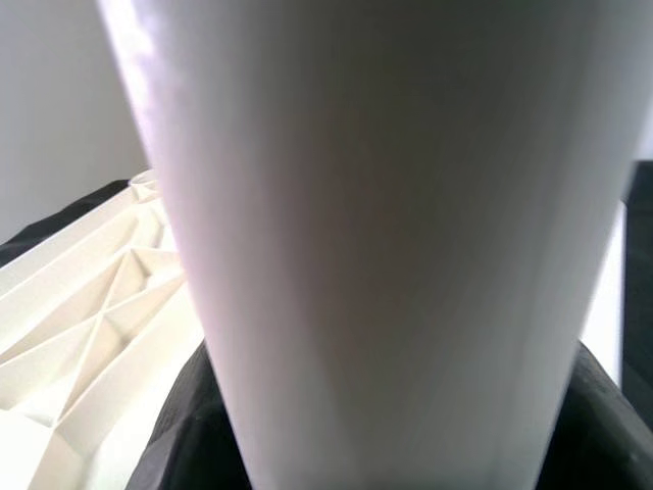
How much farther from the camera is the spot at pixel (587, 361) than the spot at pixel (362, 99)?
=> 1.0 inches.
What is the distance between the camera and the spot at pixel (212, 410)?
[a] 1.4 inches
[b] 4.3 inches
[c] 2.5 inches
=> c
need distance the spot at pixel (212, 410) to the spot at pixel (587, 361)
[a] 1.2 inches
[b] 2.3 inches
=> b
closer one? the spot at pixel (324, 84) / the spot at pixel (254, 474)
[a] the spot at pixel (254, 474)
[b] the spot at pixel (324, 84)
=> b
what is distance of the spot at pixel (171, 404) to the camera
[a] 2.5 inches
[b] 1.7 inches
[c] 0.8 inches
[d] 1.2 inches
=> a
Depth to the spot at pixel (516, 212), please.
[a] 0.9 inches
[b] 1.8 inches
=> b
